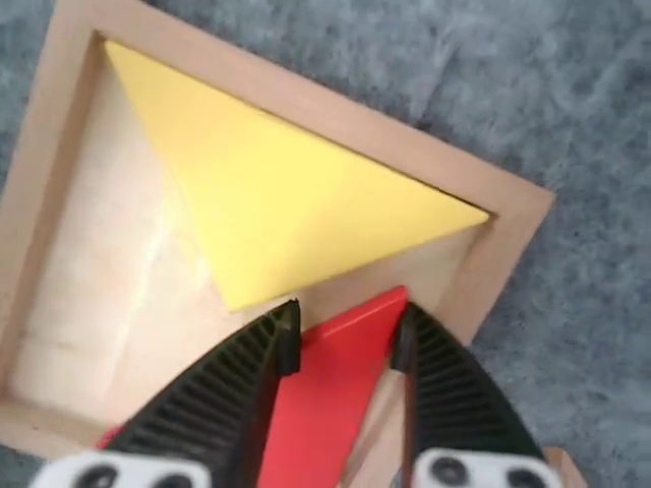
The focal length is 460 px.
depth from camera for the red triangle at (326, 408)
It's 128 mm away.
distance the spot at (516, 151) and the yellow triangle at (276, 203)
I get 61 mm.
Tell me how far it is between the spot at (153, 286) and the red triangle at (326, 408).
I'd say 59 mm.
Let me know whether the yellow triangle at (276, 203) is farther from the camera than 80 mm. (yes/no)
Yes
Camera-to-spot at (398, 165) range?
Close to 111 mm.
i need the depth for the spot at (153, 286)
About 127 mm.
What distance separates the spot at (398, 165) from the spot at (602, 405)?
Close to 92 mm.
